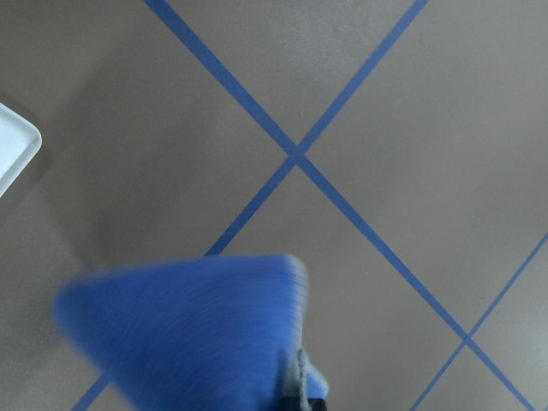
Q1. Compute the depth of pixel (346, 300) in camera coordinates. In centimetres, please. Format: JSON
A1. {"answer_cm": 40.4}

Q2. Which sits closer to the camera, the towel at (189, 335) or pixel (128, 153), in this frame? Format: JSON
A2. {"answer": "towel at (189, 335)"}

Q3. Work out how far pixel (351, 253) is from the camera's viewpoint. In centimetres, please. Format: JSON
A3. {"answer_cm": 38.7}

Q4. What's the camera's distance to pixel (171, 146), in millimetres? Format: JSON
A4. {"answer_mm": 274}

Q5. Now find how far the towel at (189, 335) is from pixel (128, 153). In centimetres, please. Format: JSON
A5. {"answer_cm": 14.5}

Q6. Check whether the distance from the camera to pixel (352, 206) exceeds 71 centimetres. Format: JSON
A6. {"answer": false}

